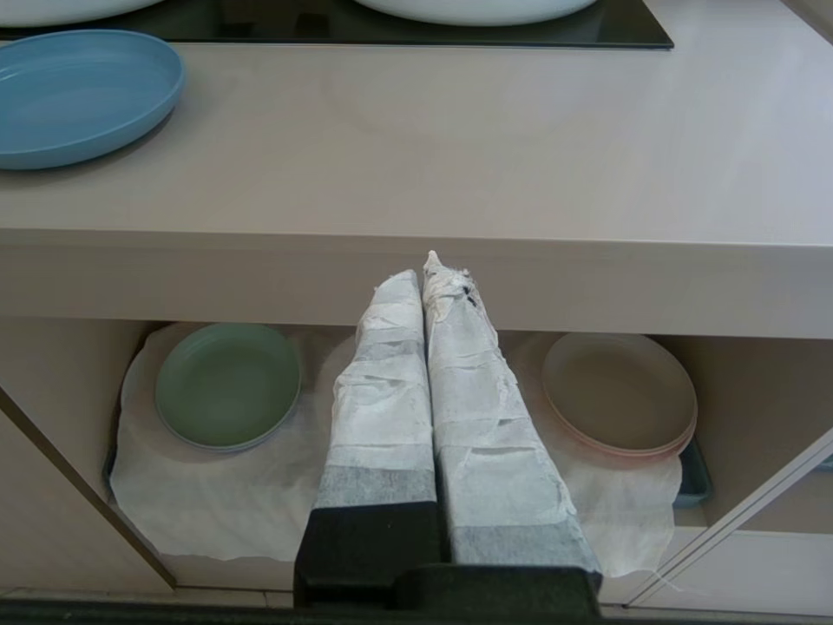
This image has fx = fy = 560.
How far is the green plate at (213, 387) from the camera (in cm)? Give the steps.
Real size ~ 19.5 cm
Edge pixels: (154, 387), (300, 387)
Size in pixels = 300 - 154 = 146 px
Distance = focal length * real size / size in pixels = 560 * 19.5 / 146 = 74.8 cm
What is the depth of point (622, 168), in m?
0.375
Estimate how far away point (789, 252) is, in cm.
32.9
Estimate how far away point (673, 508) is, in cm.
70.1
